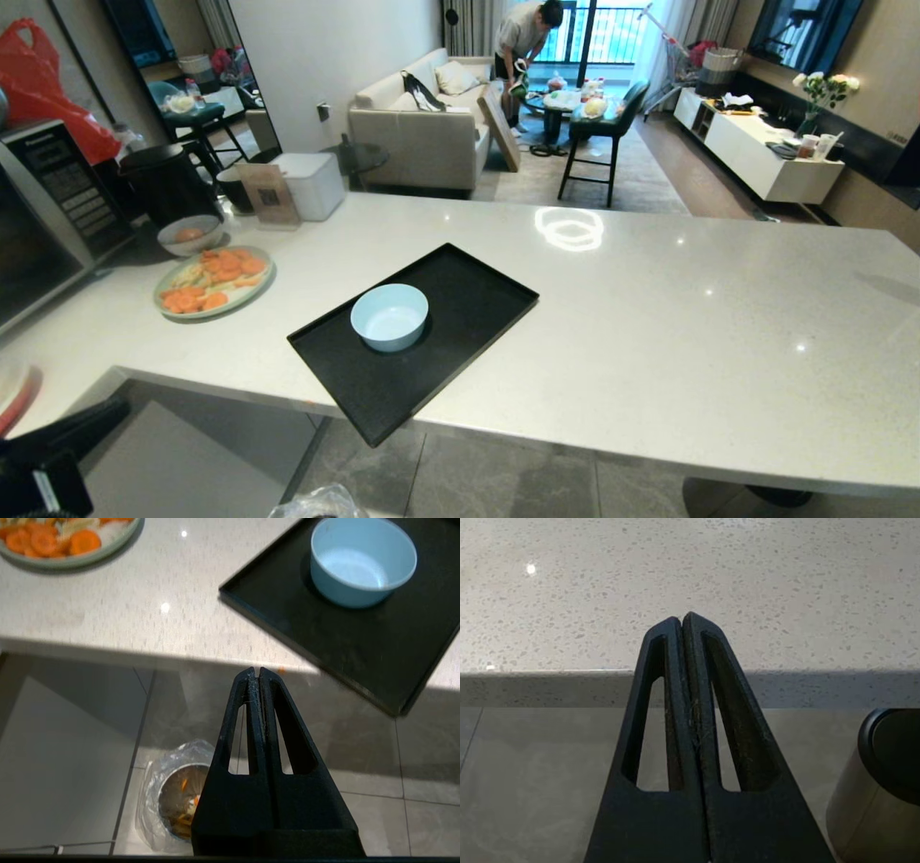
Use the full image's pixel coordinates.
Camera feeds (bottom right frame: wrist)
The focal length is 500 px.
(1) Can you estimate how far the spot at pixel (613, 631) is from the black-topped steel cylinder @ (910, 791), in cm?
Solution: Around 65.3 centimetres.
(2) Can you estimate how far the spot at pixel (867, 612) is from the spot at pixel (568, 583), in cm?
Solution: Around 20.7 centimetres.
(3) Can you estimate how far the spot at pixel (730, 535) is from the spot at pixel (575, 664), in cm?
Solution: Around 16.4 centimetres.
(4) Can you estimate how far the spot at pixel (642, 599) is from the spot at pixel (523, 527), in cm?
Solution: Around 14.9 centimetres.
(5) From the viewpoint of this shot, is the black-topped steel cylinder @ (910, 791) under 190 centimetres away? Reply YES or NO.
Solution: YES.
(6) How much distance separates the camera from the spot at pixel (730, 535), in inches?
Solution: Around 15.2 inches.
